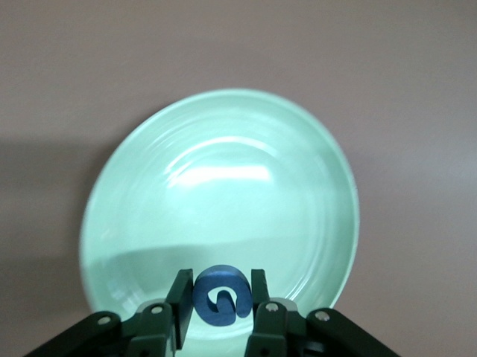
Width-wise, the dark blue curled letter comes in at 2.8 cm.
